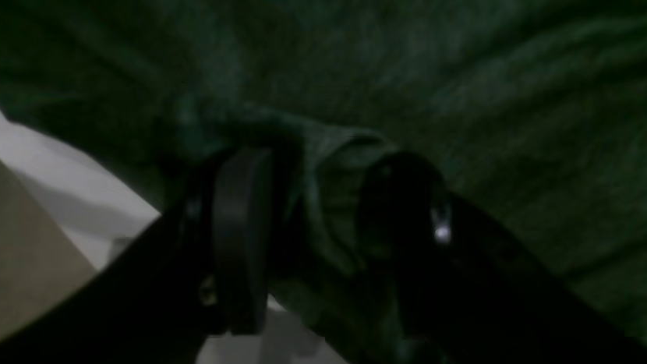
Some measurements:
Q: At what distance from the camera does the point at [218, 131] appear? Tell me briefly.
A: The camera is 12.8 cm from the point at [218, 131].
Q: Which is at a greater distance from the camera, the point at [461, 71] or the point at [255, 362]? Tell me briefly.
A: That would be the point at [255, 362].
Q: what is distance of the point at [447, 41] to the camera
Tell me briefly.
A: The camera is 11.6 cm from the point at [447, 41].
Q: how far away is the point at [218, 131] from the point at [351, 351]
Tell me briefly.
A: approx 7.8 cm
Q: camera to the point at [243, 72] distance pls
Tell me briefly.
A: Looks like 12.7 cm.
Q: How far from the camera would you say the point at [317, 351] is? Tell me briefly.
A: I'd estimate 14.3 cm.
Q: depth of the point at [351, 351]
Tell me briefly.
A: The depth is 12.8 cm.
